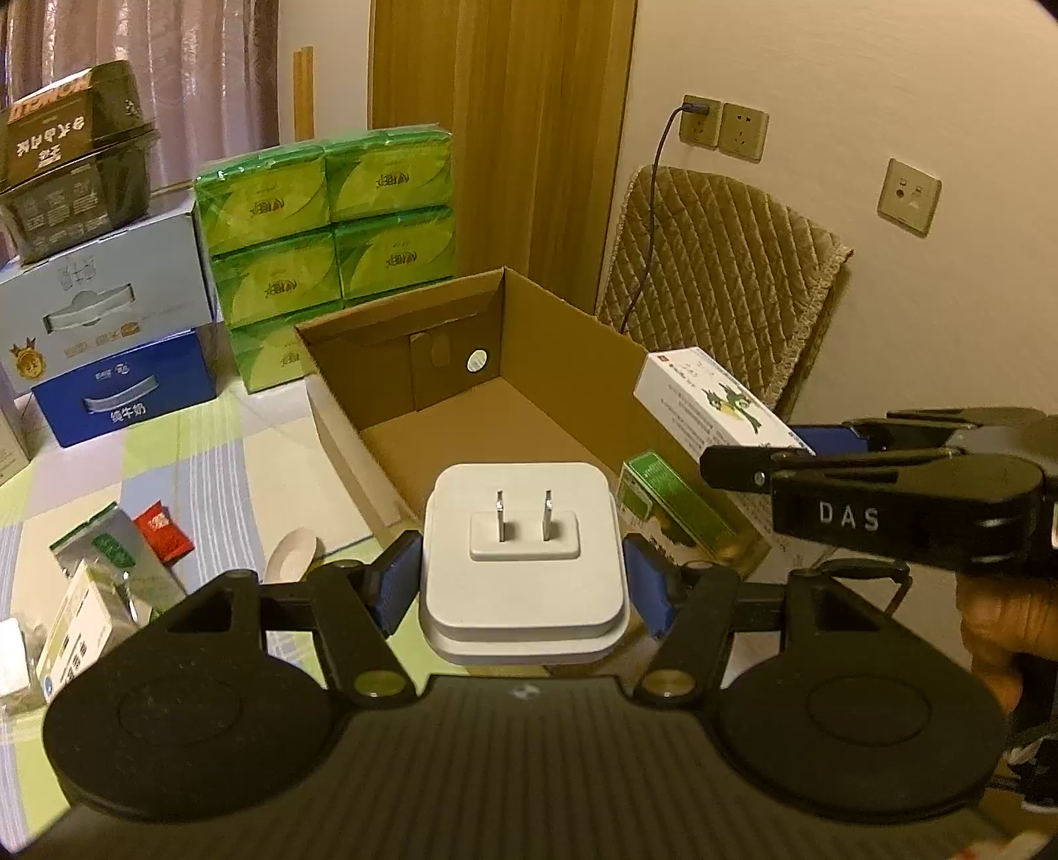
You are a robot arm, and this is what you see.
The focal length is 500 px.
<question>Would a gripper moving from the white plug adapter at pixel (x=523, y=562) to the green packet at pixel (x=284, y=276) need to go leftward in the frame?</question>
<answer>yes</answer>
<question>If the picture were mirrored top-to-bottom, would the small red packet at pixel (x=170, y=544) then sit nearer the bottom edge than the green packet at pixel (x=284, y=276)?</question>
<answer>no</answer>
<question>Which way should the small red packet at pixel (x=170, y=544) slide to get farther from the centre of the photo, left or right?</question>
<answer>left</answer>
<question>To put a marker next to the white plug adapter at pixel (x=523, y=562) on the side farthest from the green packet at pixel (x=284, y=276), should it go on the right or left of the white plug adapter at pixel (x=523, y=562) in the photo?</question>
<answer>right</answer>
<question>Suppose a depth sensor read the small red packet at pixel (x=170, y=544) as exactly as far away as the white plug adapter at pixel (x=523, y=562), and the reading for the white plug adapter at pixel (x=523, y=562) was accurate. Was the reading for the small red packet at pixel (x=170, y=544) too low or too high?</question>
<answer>too low</answer>
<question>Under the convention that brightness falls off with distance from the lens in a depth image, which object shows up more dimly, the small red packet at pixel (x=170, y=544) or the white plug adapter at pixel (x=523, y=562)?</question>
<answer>the small red packet</answer>
